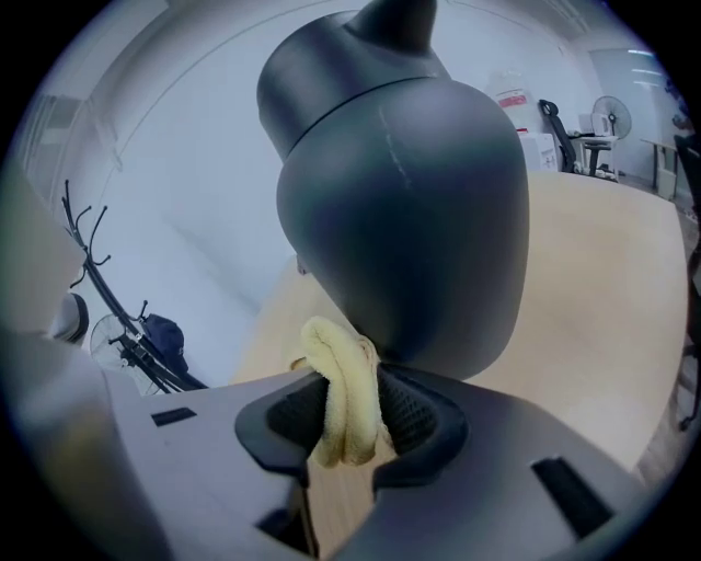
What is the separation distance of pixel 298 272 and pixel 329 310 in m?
0.349

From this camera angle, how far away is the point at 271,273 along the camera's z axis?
94.2cm

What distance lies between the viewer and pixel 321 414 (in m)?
0.085

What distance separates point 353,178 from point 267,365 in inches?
12.71

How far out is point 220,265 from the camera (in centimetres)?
85.3

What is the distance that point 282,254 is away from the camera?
902mm

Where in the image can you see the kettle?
(405,218)

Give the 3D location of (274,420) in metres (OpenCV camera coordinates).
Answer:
(-0.031, 0.054, 0.050)

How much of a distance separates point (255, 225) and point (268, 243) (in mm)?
124

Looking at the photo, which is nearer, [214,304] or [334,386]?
[334,386]

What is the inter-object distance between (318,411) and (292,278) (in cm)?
53.2

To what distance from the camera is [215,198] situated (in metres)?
0.676

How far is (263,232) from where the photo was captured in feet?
2.697

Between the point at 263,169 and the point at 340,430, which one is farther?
the point at 263,169

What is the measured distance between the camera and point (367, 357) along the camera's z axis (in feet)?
0.311

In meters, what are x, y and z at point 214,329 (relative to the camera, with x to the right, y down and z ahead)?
(-1.110, 0.374, 1.065)

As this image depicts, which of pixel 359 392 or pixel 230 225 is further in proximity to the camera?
pixel 230 225

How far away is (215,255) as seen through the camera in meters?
0.817
